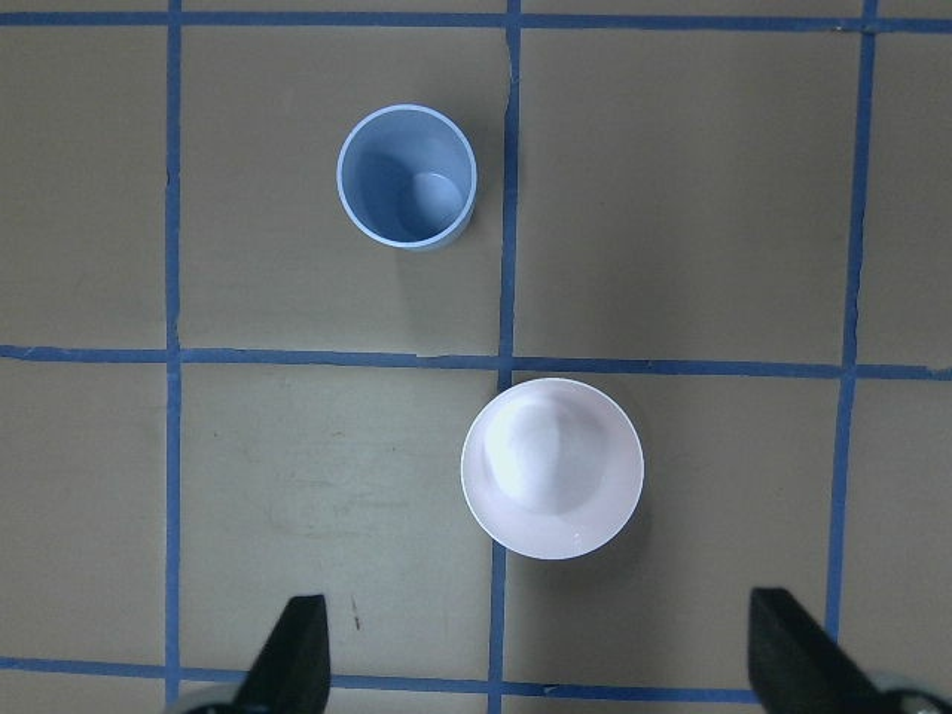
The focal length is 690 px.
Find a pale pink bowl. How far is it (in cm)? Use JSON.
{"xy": [552, 469], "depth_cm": 48.2}
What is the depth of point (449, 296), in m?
0.483
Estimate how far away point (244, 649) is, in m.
0.501
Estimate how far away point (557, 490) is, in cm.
48.2
